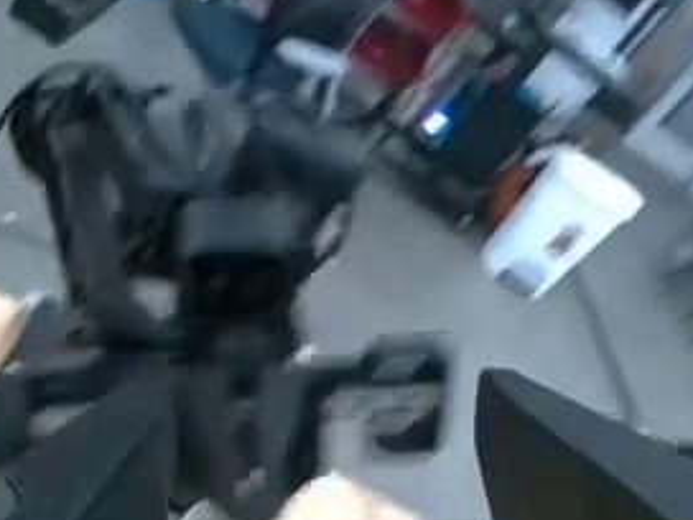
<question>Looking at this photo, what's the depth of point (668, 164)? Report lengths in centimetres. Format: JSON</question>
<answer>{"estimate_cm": 509.9}</answer>
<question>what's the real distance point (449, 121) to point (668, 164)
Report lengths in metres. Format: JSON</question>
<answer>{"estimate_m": 1.729}</answer>
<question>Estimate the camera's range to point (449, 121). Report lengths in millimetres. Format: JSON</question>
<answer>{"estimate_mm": 4086}</answer>
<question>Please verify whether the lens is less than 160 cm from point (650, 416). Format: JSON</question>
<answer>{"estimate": false}</answer>
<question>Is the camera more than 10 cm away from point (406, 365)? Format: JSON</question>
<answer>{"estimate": true}</answer>
